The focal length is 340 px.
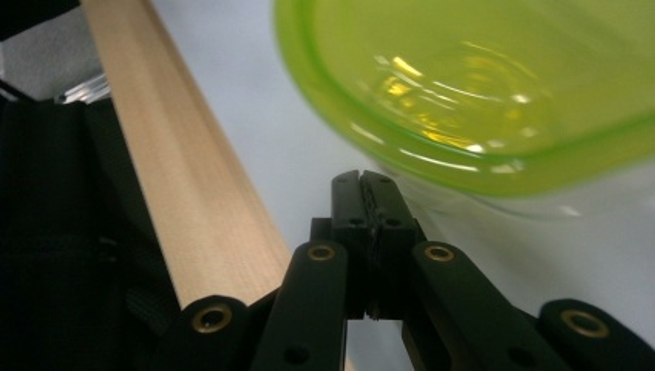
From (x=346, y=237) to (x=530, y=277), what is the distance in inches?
2.49

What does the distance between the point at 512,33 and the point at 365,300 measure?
0.414ft

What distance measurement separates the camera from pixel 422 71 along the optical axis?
13.9 centimetres

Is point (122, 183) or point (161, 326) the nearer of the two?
point (161, 326)

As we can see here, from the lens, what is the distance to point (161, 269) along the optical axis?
0.188m

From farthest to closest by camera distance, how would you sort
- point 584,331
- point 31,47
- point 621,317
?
1. point 31,47
2. point 621,317
3. point 584,331

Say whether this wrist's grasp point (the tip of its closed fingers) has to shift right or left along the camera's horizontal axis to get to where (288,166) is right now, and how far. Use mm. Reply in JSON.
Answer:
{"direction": "left", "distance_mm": 25}

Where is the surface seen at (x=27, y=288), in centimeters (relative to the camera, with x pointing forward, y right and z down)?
(15.6, -14.1, 4.8)

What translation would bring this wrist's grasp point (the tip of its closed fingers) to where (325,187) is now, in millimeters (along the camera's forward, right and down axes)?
(15, -9, -6)

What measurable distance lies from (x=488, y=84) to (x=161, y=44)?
19.4cm

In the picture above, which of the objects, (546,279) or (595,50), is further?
(595,50)

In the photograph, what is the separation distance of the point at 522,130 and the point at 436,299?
0.079 m

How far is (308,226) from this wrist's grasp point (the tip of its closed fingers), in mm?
23

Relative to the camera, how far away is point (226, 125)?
0.153 metres

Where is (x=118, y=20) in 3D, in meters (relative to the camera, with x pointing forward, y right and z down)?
(0.230, -0.144, -0.114)

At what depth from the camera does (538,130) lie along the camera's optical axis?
110 mm

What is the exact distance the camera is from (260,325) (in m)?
0.062

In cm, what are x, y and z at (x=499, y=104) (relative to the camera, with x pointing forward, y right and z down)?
(11.9, 6.2, -2.9)

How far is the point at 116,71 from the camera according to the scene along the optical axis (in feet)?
0.692

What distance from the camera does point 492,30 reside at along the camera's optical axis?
13.9cm

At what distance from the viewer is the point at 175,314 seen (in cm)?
17.5

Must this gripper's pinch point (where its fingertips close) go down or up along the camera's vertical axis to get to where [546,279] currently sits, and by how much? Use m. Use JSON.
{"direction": "down", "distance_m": 0.022}

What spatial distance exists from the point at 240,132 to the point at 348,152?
5.5 cm

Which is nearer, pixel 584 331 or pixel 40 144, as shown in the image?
pixel 584 331

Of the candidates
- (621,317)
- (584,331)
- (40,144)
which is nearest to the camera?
(584,331)

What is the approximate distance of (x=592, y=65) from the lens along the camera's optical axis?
0.434 ft

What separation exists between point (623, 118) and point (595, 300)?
6.9 centimetres
